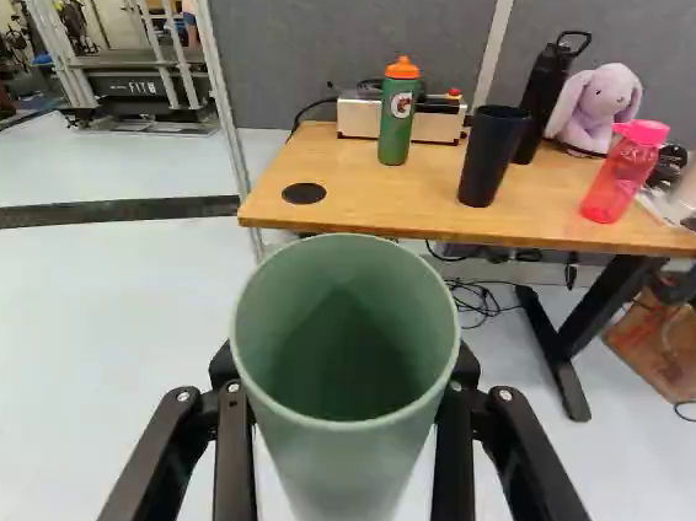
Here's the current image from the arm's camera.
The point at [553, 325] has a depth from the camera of 115.6 centimeters.
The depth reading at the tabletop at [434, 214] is 55.8 centimeters.
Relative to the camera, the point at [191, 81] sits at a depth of 242.4 centimeters.
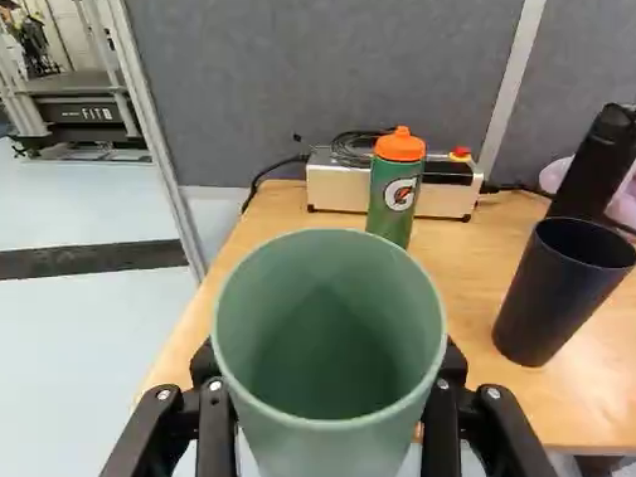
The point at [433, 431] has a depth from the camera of 9.9 centimeters.
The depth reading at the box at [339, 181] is 62.6 centimeters.
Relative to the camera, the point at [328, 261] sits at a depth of 13.0 centimeters.
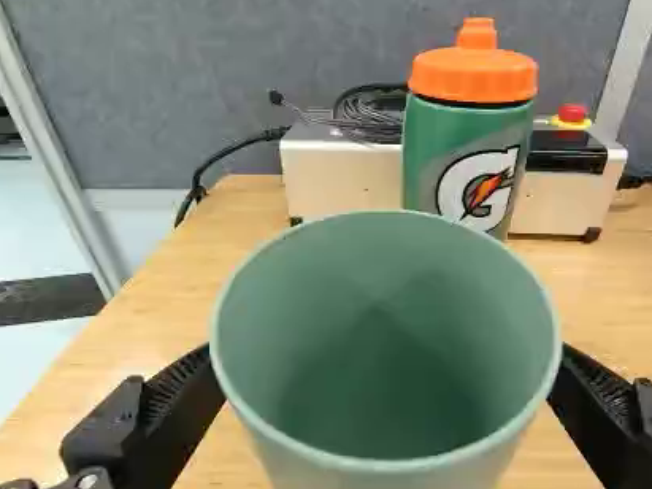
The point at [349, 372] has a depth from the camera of 16.5 centimeters.
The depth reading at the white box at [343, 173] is 40.8 centimeters.
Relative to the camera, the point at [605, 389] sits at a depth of 11.7 centimeters.
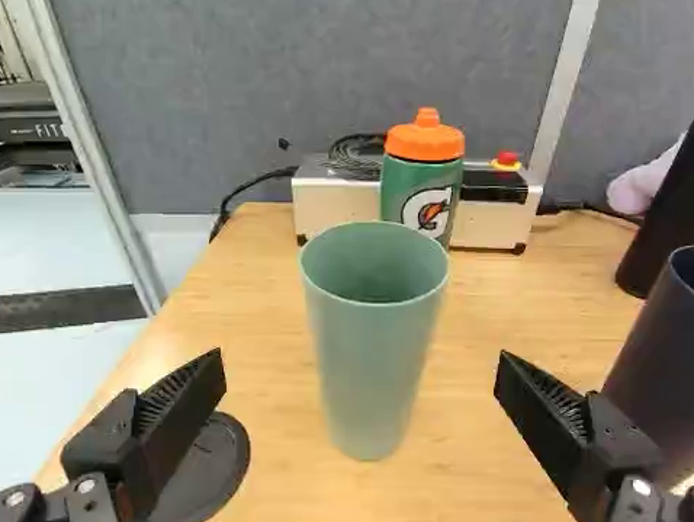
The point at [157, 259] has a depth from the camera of 81.8 centimeters.
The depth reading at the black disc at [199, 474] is 25.7 centimeters.
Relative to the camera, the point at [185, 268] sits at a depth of 83.0 centimeters.
